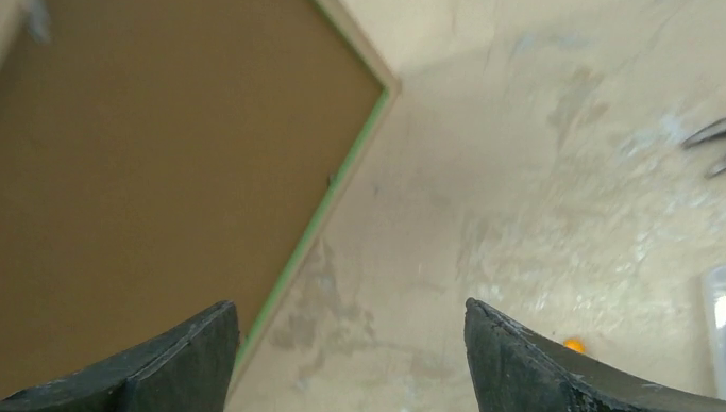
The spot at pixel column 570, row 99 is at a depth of 16 in.
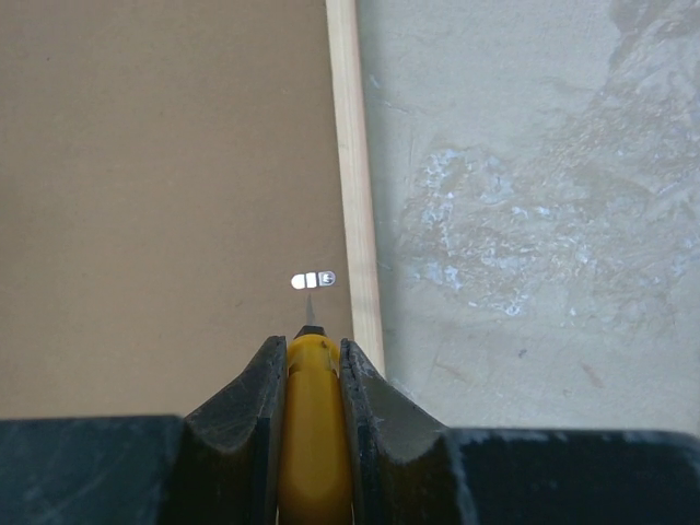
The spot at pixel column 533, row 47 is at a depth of 10 in.
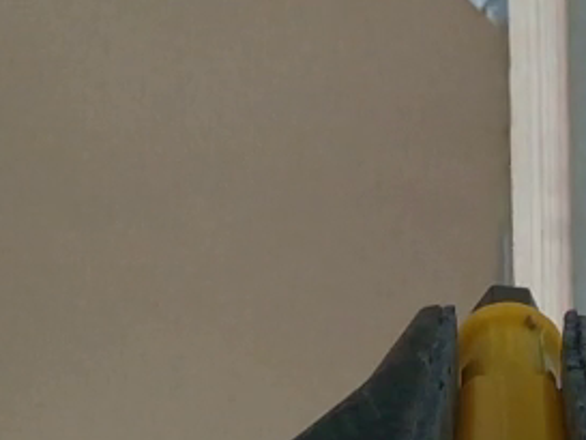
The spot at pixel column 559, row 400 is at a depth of 4 in.
